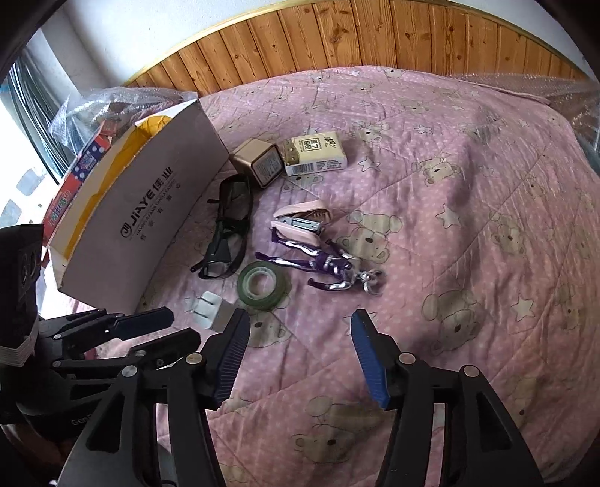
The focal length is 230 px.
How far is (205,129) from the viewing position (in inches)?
10.98

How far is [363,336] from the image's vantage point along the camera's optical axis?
98mm

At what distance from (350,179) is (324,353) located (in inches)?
7.65

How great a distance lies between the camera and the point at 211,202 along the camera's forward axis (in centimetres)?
29.1

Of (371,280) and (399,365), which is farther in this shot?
(371,280)

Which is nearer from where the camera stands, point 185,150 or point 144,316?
point 144,316

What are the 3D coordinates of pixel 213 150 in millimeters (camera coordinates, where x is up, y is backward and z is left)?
(158, -309, 133)

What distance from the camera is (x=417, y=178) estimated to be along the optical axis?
9.35 inches

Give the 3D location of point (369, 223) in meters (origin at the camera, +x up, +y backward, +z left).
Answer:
(0.031, -0.227, -0.071)

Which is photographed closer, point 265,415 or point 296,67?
point 265,415

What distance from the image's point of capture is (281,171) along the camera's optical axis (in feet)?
0.966

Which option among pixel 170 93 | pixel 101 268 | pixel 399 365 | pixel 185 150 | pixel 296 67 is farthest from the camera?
pixel 170 93

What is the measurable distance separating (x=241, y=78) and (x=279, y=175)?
0.523 metres

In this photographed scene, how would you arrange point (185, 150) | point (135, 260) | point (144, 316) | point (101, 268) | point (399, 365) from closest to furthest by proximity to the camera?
1. point (399, 365)
2. point (144, 316)
3. point (101, 268)
4. point (135, 260)
5. point (185, 150)

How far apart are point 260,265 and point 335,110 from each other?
12.07 inches

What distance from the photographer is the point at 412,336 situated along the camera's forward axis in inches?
5.84

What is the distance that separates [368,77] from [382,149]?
0.972 feet

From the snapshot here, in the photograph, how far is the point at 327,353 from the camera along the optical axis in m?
0.177

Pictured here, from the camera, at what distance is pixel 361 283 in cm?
20.0

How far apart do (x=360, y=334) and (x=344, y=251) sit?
124 millimetres

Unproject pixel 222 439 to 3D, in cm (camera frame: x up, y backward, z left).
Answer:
(-17.1, -15.2, 7.2)

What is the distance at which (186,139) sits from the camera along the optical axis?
257 millimetres

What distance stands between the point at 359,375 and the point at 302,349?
0.056 meters
